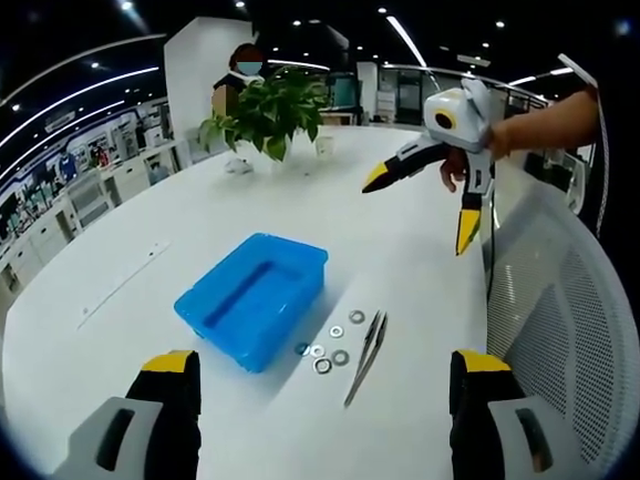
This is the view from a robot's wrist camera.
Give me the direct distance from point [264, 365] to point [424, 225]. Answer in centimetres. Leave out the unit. 37.5
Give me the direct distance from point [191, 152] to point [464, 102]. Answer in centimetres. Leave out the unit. 336.1
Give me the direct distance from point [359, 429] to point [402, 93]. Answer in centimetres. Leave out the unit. 701.0
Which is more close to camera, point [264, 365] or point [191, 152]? point [264, 365]
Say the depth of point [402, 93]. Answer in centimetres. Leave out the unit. 528.2
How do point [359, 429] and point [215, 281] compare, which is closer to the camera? point [359, 429]
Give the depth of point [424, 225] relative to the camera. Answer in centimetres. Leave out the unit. 42.8
